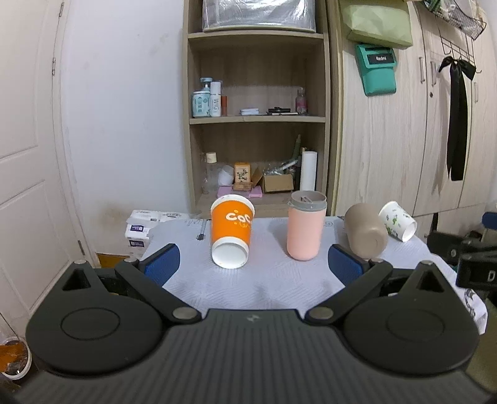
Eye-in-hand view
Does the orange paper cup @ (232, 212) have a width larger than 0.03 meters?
yes
